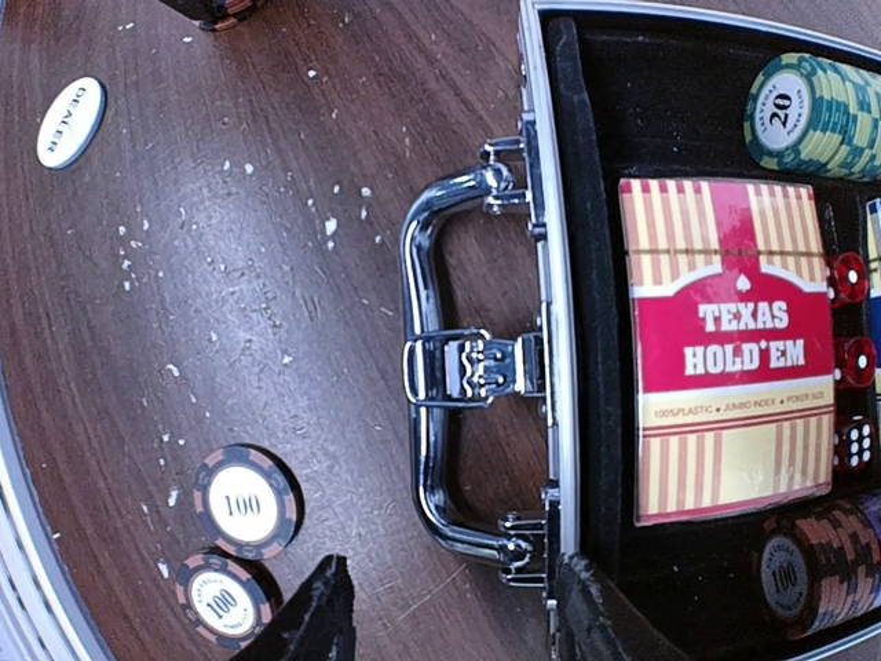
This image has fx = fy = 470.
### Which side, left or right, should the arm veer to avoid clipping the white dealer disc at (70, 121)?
right

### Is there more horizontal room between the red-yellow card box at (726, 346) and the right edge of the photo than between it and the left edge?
no

